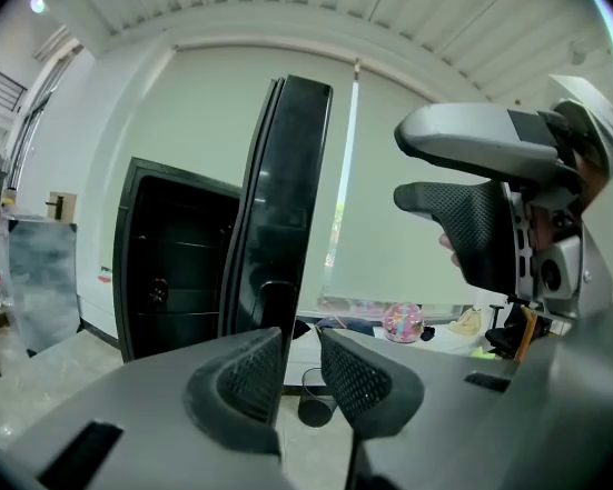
Compute the depth of the spot at (422, 287) in camera coordinates. (in inches) Tell me briefly. Answer: About 45.9 inches from the camera.
How far into the scene is the fridge door at (284, 186), counting from the camera, in inches? Answer in a sentence. Answer: The camera is 3.8 inches from the fridge door at (284, 186).
depth of the spot at (334, 290)
(in inches) Tell me briefly. Answer: About 42.1 inches.
